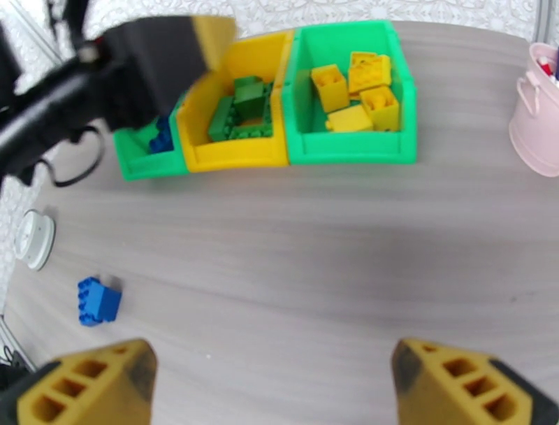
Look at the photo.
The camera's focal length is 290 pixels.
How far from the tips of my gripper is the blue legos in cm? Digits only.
29.5
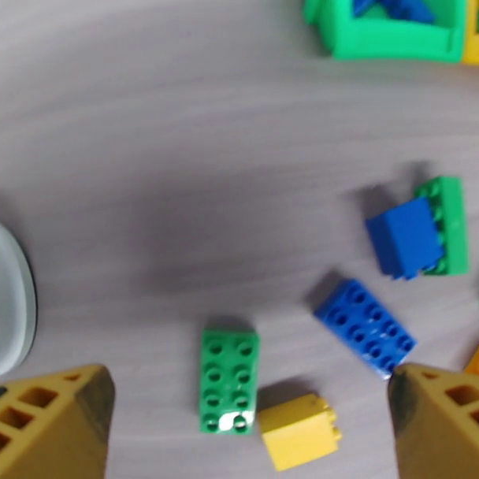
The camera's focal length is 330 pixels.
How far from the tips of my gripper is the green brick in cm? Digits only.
8.6
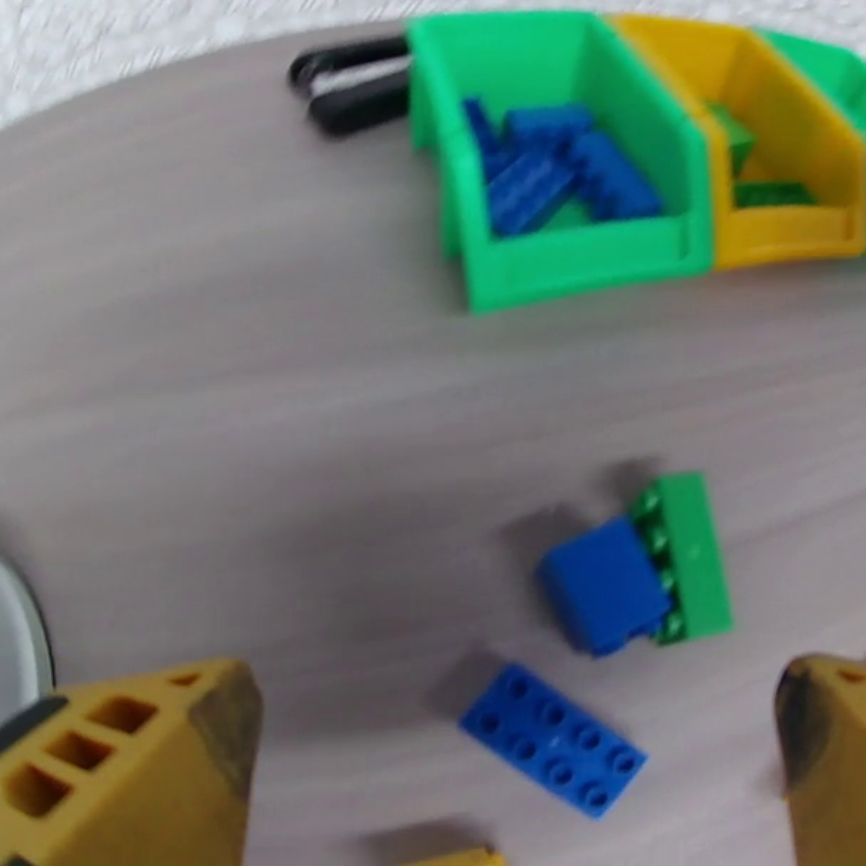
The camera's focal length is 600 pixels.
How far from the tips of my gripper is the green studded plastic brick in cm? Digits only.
13.4
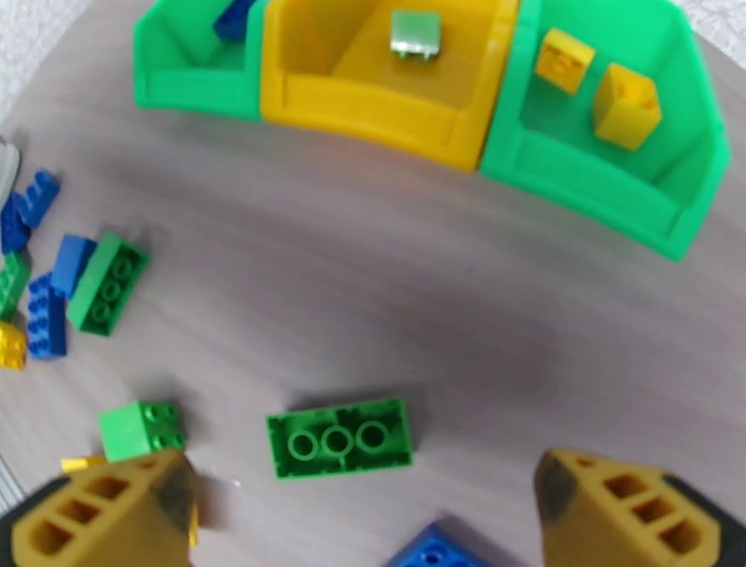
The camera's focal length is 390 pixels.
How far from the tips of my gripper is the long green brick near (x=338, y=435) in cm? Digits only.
8.3
